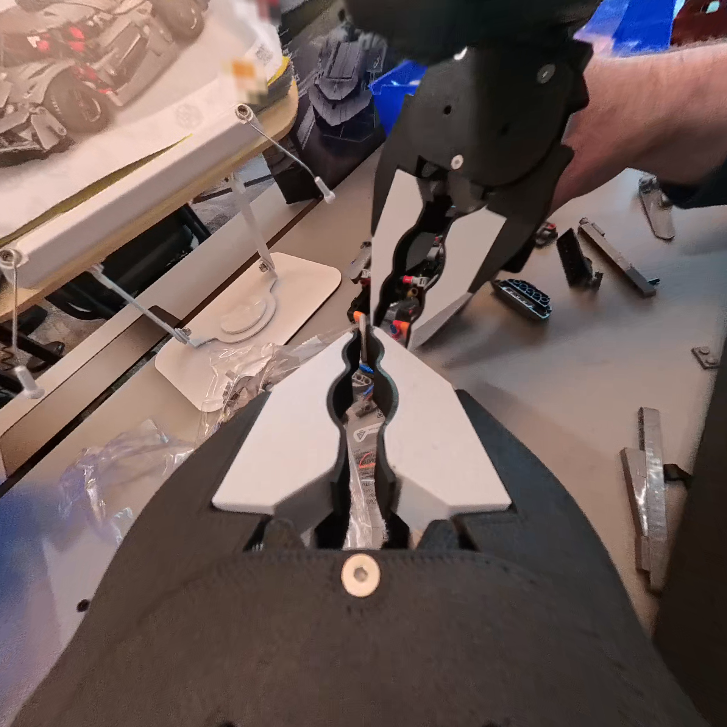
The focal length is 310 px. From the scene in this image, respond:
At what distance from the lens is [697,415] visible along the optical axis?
0.190 metres

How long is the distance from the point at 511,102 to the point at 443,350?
175mm

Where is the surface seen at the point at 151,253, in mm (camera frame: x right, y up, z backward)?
(-777, 403, -1118)

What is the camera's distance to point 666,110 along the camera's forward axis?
0.535 feet

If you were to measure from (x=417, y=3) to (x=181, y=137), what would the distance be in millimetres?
233

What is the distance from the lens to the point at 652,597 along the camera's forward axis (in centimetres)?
15.3

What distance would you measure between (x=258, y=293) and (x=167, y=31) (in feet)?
0.762

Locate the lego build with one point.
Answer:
(409,283)

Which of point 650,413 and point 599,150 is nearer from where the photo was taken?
point 599,150

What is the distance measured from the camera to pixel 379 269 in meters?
0.201

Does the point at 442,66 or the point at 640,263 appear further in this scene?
the point at 640,263

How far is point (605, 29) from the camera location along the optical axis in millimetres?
361

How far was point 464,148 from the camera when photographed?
147 mm

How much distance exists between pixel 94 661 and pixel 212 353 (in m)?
0.351

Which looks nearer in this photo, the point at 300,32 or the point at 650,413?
the point at 650,413

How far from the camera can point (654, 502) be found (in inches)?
6.64

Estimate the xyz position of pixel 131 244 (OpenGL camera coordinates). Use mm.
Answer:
(-805, 413, -1061)

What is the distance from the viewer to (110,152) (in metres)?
0.211
